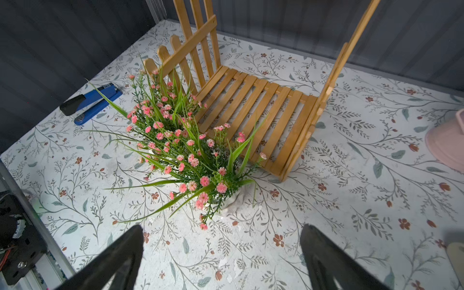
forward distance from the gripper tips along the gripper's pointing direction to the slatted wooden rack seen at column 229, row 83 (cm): 42.6
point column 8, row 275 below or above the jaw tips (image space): below
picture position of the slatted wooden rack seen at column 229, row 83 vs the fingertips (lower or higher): higher
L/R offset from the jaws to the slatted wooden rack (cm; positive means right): 0.6
